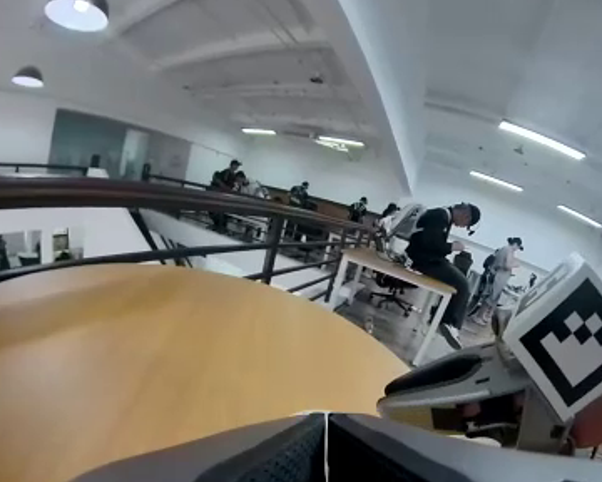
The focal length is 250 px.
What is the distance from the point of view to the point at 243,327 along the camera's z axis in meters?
0.507

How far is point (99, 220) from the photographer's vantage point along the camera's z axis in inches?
147.36

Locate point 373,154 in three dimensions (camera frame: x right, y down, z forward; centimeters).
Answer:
(174.4, -216.0, 604.6)

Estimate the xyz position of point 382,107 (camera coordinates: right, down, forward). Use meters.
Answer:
(0.751, -1.310, 2.298)

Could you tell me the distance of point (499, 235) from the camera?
5039mm

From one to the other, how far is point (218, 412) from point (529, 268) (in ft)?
23.586

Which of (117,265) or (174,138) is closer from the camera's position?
(117,265)

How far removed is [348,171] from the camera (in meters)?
6.360

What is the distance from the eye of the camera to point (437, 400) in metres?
0.138

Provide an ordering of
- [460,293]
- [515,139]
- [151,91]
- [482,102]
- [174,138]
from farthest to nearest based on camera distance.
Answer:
[174,138]
[151,91]
[515,139]
[482,102]
[460,293]

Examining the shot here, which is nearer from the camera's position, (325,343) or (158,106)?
(325,343)

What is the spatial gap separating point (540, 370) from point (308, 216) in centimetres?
167.8

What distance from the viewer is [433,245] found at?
211.7 cm

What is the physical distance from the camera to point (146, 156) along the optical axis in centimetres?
590.4

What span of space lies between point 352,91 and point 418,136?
154.2 cm

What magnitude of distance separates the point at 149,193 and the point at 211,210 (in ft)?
0.895

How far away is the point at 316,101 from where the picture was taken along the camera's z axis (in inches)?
212.14

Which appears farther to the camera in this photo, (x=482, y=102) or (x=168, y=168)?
(x=168, y=168)

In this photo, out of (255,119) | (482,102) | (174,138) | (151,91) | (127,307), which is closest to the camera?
(127,307)

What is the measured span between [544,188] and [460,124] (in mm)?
2873

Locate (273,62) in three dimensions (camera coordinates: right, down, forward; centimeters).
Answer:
(-54.9, -332.7, 437.4)

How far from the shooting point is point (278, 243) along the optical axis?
4.872 ft

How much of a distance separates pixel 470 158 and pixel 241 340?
264.34 inches
